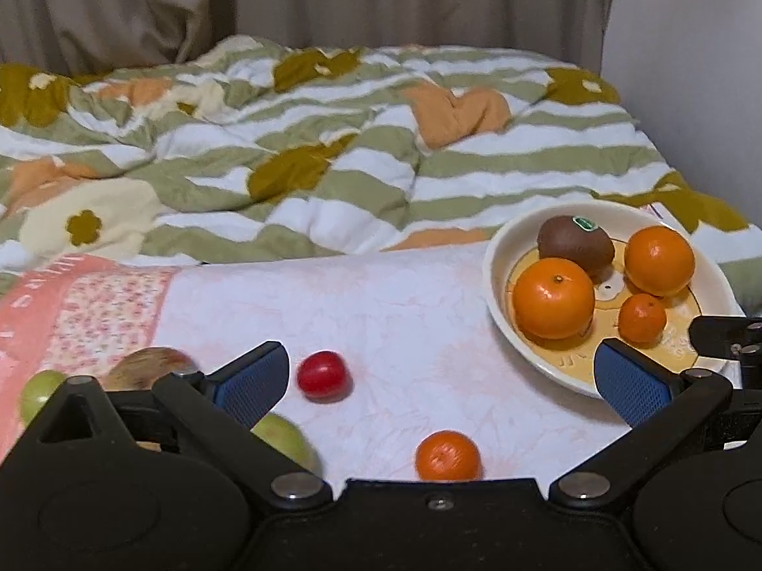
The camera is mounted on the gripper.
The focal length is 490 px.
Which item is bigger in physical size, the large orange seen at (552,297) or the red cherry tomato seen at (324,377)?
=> the large orange
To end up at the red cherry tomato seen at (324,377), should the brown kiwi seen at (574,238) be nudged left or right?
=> left
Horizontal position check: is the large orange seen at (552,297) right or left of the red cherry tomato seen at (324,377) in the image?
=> right
